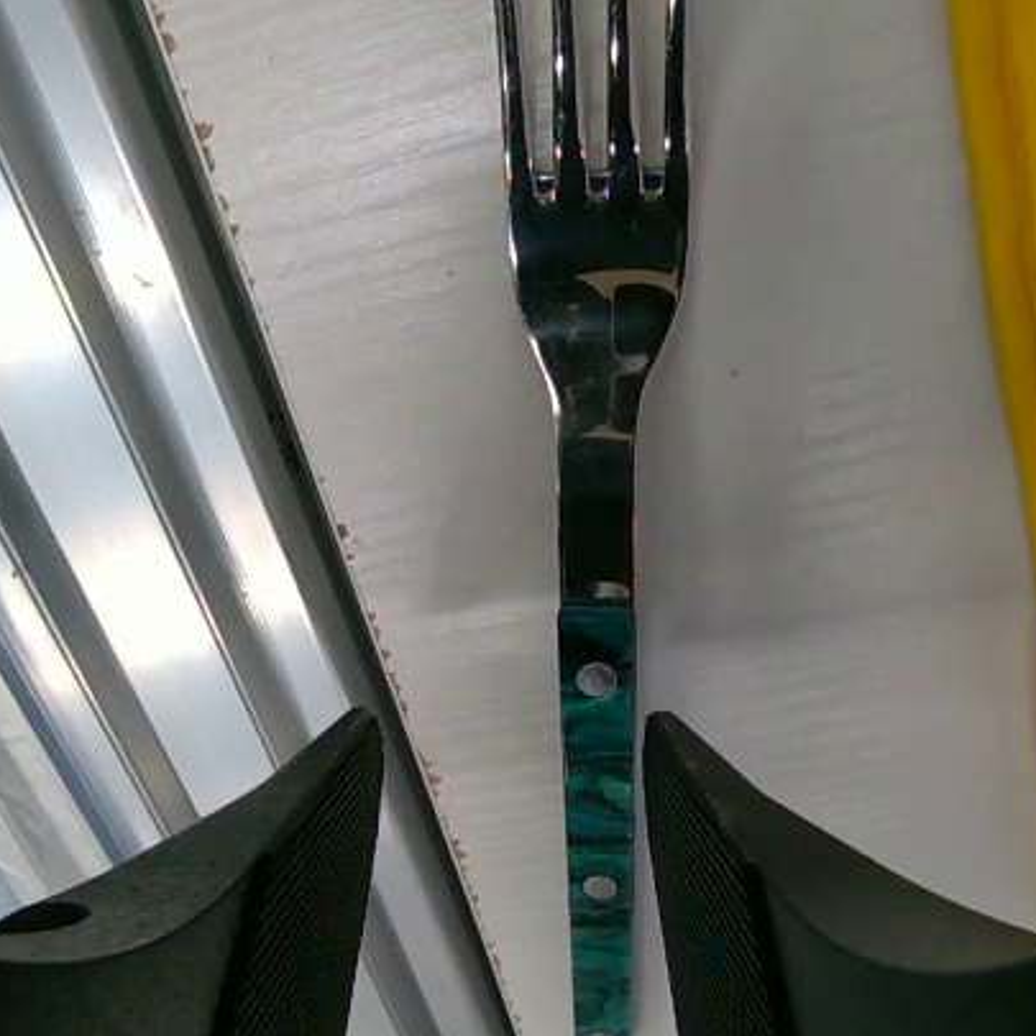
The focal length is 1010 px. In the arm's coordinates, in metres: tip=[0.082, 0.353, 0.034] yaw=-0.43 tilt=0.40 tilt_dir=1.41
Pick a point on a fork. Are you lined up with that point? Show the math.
Fork: at (599, 239)
Spot straight below the gripper: (523, 655)
Gap right in the picture ≈ 0.009 m
Gap up in the picture ≈ 0.068 m
Picture right, in the arm's axes = (cos(yaw), sin(yaw)) = (cos(-0.43), sin(-0.43)) = (0.909, -0.417)
Picture up, in the arm's axes = (-sin(yaw), cos(yaw)) = (0.417, 0.909)
Move = gap right · picture right + gap up · picture up = 0.009 · (0.909, -0.417) + 0.068 · (0.417, 0.909) = (0.037, 0.058) m
New position = tip + move = (0.082, 0.353) + (0.037, 0.058) = (0.119, 0.411) m
Length of the move = √(0.037² + 0.058²) = 0.069 m
Lined up (within 0.02 m)? 0.069 ≥ 0.02, so no
